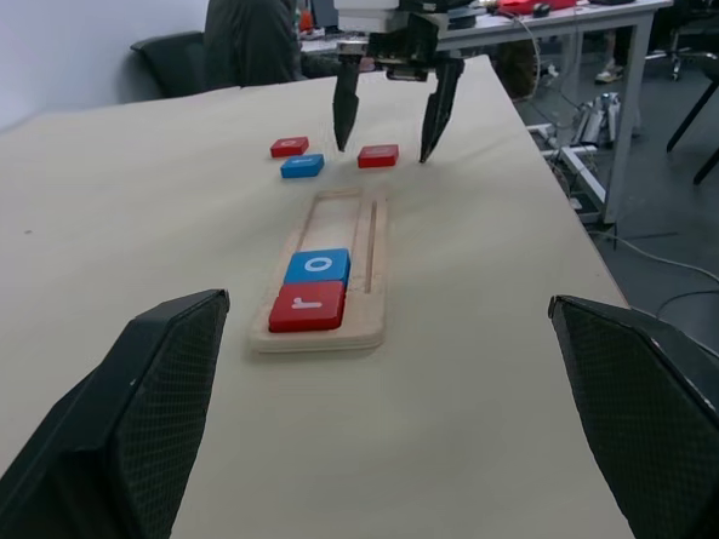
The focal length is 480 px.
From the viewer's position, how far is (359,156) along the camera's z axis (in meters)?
0.38

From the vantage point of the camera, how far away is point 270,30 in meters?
0.90

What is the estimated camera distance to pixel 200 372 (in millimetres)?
84

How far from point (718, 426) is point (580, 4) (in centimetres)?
160.8

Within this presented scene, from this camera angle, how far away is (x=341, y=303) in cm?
21.9

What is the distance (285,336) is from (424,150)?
220 mm

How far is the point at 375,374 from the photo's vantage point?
0.622ft

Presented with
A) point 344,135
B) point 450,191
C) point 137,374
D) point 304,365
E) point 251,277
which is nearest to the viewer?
point 137,374

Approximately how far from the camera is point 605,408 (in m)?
0.08

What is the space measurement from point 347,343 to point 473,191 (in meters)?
0.17

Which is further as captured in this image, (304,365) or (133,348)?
(304,365)

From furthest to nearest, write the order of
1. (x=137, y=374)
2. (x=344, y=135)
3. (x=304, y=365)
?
(x=344, y=135) → (x=304, y=365) → (x=137, y=374)

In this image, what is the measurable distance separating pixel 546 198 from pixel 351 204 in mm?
125

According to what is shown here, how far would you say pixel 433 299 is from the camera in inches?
8.91

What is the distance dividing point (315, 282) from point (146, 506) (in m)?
0.17

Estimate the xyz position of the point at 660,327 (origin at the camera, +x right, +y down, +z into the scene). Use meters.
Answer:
(0.047, 0.009, 0.074)

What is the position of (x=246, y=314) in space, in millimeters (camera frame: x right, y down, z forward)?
(-56, 23, 235)

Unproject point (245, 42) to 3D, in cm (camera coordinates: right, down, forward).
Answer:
(-21.7, -43.2, 90.5)

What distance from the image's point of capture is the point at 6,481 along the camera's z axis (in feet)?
0.17

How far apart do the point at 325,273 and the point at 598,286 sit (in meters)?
0.13

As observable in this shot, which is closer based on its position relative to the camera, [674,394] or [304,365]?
[674,394]

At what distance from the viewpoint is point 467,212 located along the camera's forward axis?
297 millimetres

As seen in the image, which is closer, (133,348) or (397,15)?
(133,348)
